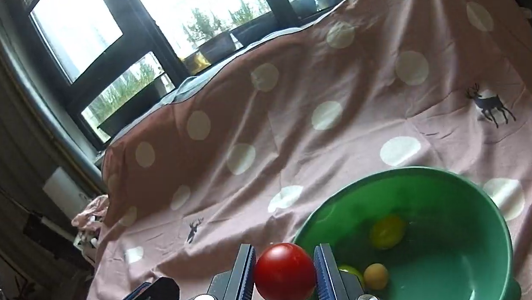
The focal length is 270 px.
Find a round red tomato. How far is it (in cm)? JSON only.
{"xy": [284, 273], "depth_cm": 10.6}
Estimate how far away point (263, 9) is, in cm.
105.0
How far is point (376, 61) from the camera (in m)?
0.472
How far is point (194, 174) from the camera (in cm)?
61.5
